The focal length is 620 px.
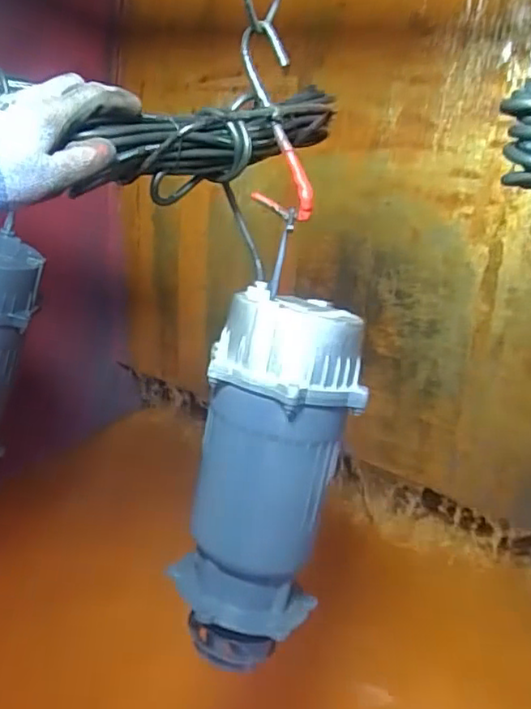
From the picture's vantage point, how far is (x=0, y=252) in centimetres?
78.1

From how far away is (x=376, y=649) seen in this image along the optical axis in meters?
1.308

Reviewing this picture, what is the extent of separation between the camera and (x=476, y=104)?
1125mm

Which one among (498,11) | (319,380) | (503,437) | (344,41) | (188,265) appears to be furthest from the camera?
(188,265)

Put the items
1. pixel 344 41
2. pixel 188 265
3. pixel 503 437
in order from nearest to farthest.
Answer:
pixel 344 41
pixel 503 437
pixel 188 265

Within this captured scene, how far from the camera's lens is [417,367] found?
1346 mm

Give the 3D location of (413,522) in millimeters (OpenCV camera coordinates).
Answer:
(361, 407, 1684)

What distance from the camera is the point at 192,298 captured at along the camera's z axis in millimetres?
1686

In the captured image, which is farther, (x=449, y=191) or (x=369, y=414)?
(x=369, y=414)

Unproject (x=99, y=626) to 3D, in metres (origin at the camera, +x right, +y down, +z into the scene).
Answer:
(-0.335, 0.531, 1.284)

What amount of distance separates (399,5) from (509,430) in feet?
2.835

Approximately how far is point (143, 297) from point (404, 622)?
3.263 ft

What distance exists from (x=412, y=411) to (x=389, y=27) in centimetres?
78.8

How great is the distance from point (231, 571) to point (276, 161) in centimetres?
85.4

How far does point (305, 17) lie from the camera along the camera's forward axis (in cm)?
119.8

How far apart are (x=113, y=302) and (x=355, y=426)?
766 mm

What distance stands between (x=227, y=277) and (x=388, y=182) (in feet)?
1.728

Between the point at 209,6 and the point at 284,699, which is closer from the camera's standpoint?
the point at 284,699

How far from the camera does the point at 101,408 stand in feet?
6.102

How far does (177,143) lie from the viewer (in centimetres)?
52.1

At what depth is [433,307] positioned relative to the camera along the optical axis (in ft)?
4.237

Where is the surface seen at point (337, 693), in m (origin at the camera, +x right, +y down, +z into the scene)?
(0.121, 0.603, 1.250)

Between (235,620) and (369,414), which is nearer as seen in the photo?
(235,620)
